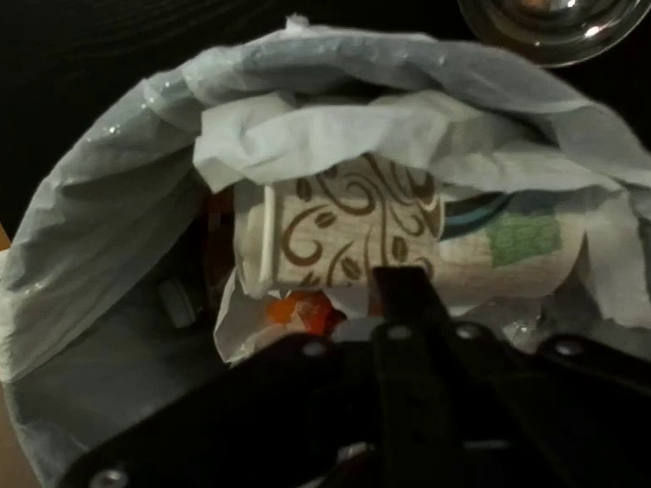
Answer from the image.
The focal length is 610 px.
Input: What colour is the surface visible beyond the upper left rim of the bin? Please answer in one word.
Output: Black
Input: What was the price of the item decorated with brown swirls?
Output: The photo cannot show what that item cost.
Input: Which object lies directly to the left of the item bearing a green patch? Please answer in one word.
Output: Cup
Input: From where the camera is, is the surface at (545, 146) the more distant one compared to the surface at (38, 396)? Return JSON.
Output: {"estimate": false}
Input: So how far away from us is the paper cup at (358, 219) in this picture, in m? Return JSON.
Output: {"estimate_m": 0.203}
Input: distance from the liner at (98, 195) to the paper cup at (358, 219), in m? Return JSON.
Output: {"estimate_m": 0.094}
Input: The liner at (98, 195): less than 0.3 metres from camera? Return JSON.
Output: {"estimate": true}
